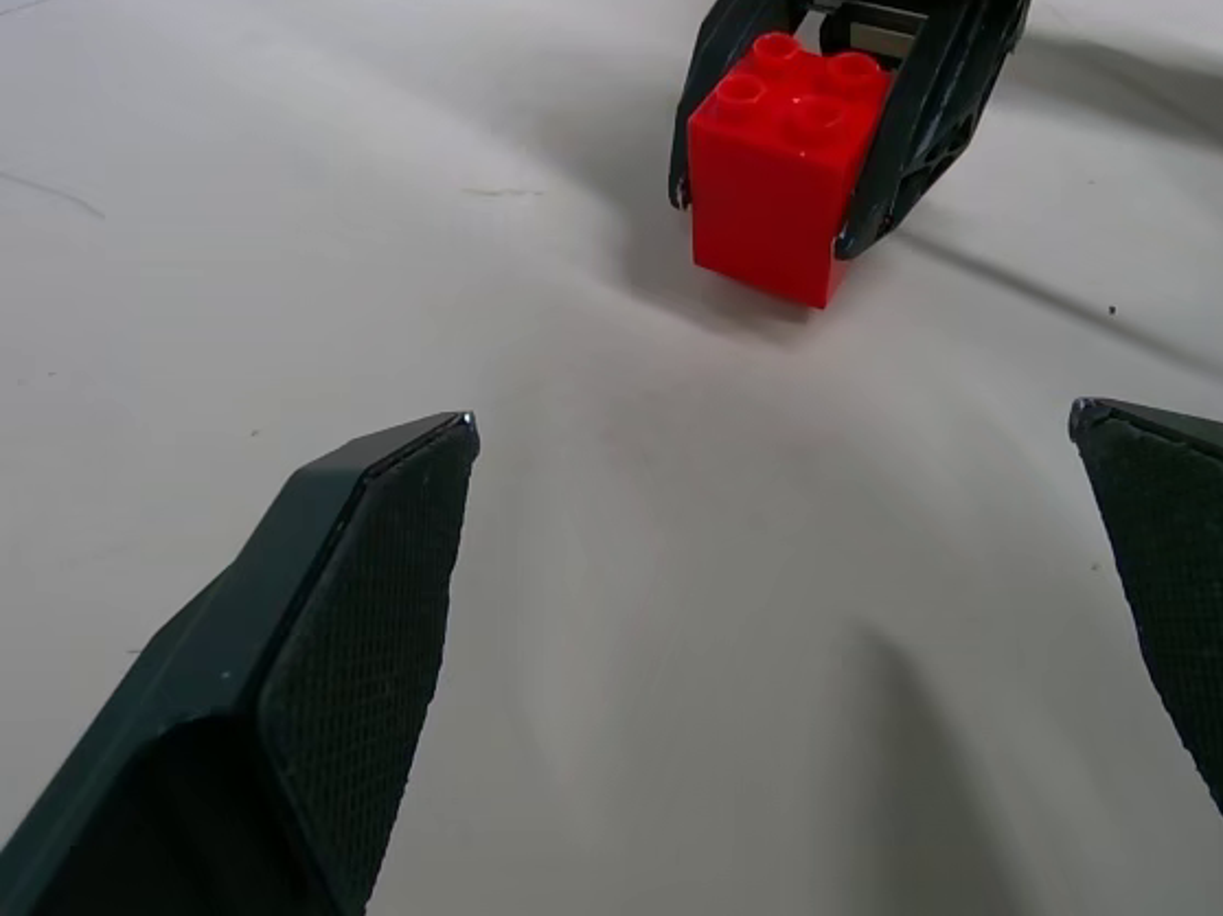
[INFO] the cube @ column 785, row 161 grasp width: 1.2 inches.
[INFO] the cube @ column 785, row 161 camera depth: 6.1 inches.
